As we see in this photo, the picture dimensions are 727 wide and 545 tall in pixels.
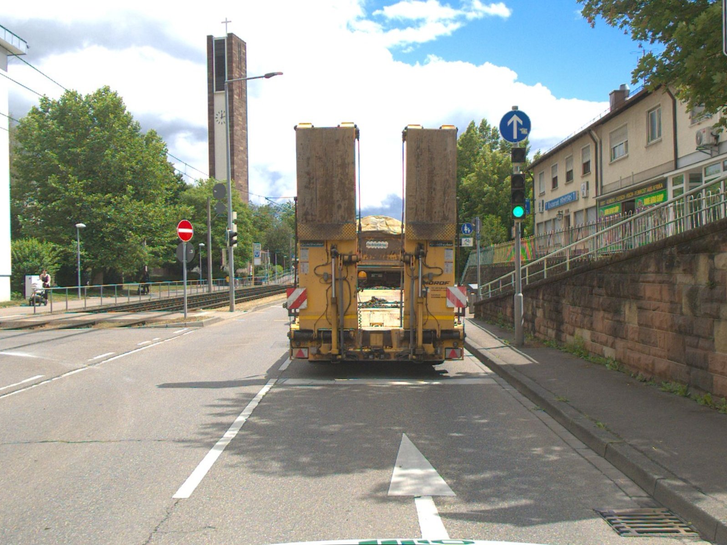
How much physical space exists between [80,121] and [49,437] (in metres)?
45.4

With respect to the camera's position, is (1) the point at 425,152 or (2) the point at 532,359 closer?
(1) the point at 425,152

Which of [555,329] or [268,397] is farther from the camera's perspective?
[555,329]

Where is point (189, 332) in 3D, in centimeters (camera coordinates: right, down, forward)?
(-445, 145, 1883)

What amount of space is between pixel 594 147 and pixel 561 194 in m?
6.33

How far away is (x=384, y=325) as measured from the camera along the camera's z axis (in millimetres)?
10643

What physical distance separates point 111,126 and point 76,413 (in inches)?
1678

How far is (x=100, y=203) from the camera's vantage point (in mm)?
46558

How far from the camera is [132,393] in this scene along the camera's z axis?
9293mm

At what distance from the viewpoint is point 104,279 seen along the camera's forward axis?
50370mm

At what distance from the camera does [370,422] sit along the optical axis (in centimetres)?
739

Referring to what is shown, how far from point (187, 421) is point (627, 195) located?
26.8 metres

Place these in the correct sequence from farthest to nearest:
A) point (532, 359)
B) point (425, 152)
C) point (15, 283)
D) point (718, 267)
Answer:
point (15, 283) > point (532, 359) > point (425, 152) > point (718, 267)

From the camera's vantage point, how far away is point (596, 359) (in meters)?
10.8

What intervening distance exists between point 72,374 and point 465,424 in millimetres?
6473

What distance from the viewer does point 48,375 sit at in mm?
10900

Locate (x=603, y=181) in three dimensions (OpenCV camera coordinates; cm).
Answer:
(1136, -409, 3448)

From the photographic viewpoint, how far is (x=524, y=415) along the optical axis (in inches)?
306

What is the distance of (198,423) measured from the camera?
24.4 feet

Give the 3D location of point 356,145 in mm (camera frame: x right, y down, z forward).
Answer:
(-89, -1657, 10006)

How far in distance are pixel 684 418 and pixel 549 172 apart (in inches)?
1554

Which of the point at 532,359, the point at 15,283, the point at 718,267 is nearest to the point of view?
the point at 718,267

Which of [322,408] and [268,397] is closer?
[322,408]
